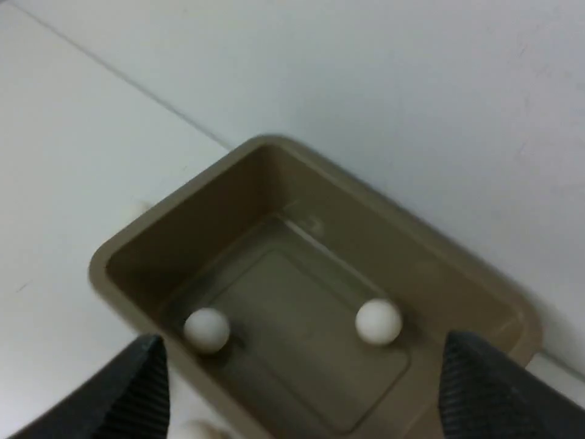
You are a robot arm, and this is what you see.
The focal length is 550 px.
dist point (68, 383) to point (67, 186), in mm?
It's about 206 millimetres.

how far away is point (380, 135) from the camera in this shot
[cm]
Maybe 40.8 centimetres.

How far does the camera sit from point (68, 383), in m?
Close to 0.469 metres.

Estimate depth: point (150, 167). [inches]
Point (150, 167) sits about 22.8 inches away.

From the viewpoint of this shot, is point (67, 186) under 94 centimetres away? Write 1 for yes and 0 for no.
1

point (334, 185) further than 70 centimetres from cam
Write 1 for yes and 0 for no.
0

